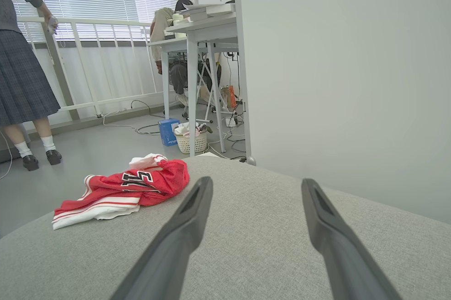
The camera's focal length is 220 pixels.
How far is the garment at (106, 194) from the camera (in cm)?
39.2
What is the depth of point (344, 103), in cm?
55.8
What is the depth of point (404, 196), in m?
0.54
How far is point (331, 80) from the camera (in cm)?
56.0
